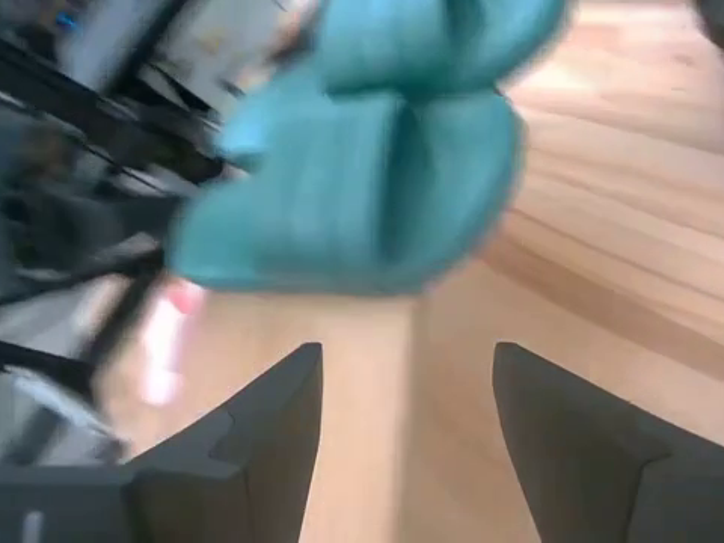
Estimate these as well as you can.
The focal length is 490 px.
What is the depth separation between point (665,270) and point (484,272), the farther of the two? No need to be exact. -> 85mm.
Point (694,288) — depth? No need to be exact. -> 304mm.
Along the viewing direction, how far away is point (156,329)? No need to be exact. -> 594mm.
camera to point (398,85) longer than camera to point (453,435)? Yes or no? -> No.
What distance is point (616,356) from the camera at? No need to be exact. -> 317mm.
Distance from point (484,272) to point (616,356)? No need to be exact. -> 121mm.
